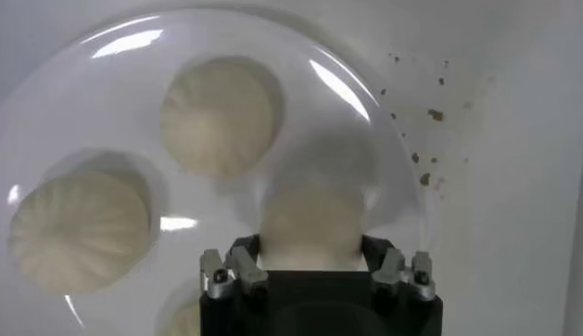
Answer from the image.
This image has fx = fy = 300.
### What's the camera depth reading for pixel (337, 291) in centimetres? Digits only.
14.4

### What's the distance from my viewpoint to pixel (445, 182) in centimetres? Digits only.
25.9

### If you stretched a string from pixel (337, 291) straight to pixel (500, 316), how long would it be in centimetres? Digits only.
21.5

